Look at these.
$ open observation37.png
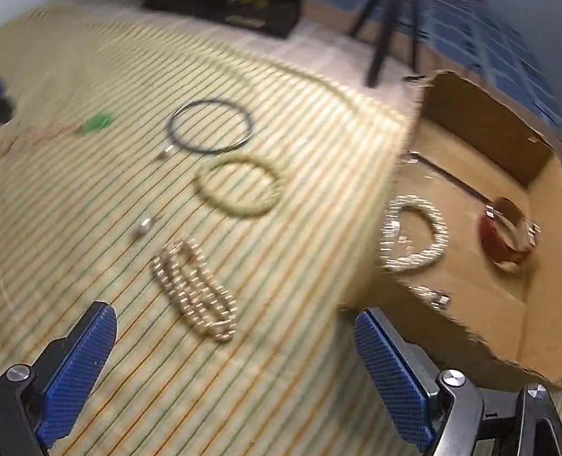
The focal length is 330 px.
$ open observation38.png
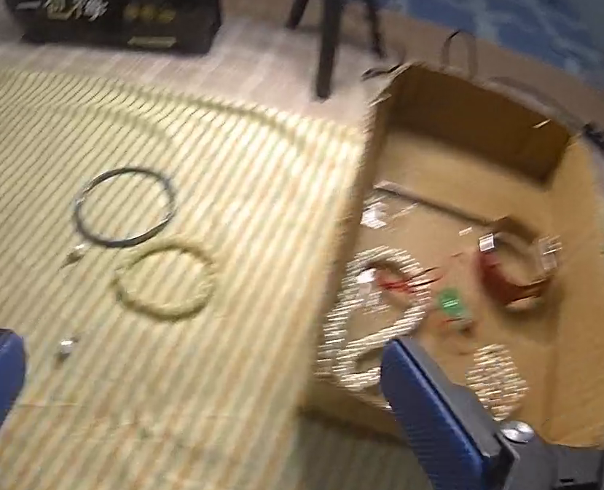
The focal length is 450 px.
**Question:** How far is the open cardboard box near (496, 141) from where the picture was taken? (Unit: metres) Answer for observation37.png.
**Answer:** ~0.301 metres

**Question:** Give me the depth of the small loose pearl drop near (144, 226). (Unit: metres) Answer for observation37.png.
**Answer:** ~0.205 metres

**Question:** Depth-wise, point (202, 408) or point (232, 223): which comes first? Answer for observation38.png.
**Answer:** point (202, 408)

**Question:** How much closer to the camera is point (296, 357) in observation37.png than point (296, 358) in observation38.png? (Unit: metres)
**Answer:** 0.066 metres

